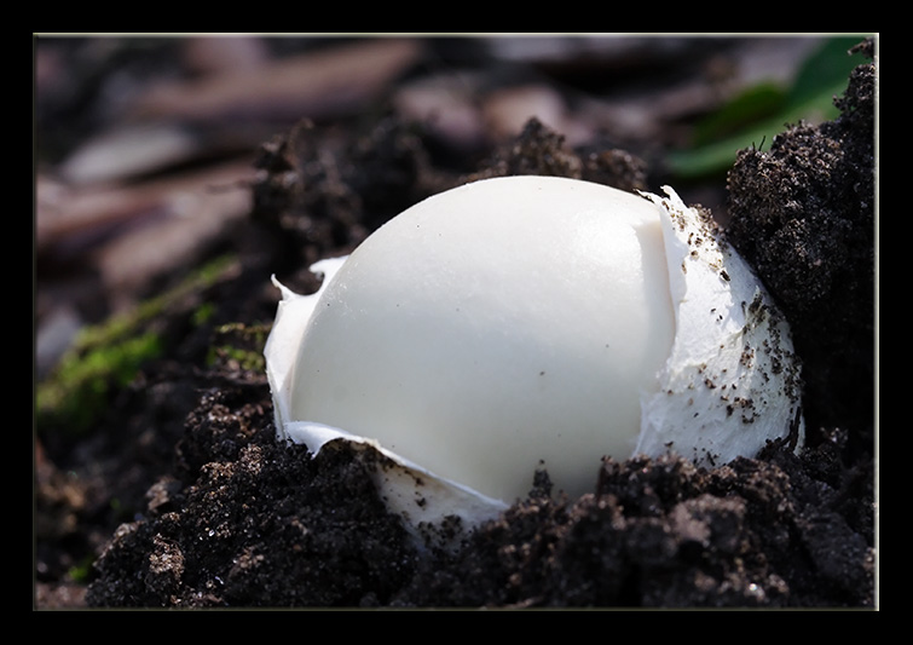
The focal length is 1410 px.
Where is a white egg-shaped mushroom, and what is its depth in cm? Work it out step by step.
Position in the image: (531, 346)
Opposite edges: (270, 361), (785, 328)
Apparent size = sqrt((785 - 270)^2 + (361 - 328)^2) = 516 px
Physical size: about 4.6 cm
Distance from the camera = focal length * physical size / apparent size = 1410 * 4.6 / 516 = 12.6 cm
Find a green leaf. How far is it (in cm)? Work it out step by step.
Position in the image: (767, 113)
Opposite edges: (672, 173), (861, 40)
Apparent size = sqrt((861 - 672)^2 + (173 - 40)^2) = 231 px
Physical size: about 3.3 cm
Distance from the camera = focal length * physical size / apparent size = 1410 * 3.3 / 231 = 20.1 cm
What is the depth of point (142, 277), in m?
0.22
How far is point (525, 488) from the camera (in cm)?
12.4
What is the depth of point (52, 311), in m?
0.22
